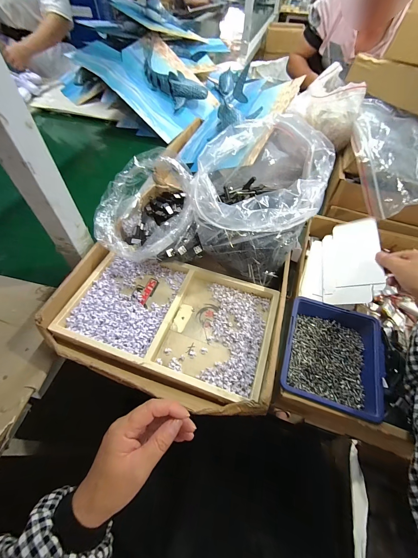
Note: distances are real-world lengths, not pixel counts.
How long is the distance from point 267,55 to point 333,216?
230.3cm

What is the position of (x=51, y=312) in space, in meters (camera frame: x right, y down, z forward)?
(-0.240, 0.050, 0.363)

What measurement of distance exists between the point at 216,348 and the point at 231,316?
6.1cm

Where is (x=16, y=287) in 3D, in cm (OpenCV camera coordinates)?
(-36.1, 1.6, 44.7)

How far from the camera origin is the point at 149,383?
33.4cm

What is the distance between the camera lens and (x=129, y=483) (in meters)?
0.22

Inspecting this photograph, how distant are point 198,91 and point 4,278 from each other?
31.69 inches

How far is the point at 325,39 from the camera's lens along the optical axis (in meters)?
1.00

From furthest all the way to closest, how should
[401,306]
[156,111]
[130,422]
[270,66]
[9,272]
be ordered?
[270,66] > [156,111] > [9,272] > [401,306] > [130,422]

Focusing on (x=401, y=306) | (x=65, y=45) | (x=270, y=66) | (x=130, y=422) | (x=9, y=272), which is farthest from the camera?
(x=270, y=66)

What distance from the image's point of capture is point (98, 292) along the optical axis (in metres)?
0.41

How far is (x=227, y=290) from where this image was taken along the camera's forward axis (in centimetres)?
43.7

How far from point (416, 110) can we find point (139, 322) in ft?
2.09

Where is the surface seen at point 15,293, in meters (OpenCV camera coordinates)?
(-0.357, 0.026, 0.440)

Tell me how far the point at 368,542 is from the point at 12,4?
221.4 centimetres

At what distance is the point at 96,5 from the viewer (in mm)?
1818

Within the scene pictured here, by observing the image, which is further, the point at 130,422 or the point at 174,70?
the point at 174,70

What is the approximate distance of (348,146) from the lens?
20.18 inches

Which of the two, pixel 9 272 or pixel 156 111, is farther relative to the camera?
pixel 156 111

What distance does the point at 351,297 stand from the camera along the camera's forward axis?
0.39 meters

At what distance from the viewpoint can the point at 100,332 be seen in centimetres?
37.2

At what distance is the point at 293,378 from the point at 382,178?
0.39 meters

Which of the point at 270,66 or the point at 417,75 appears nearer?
the point at 417,75
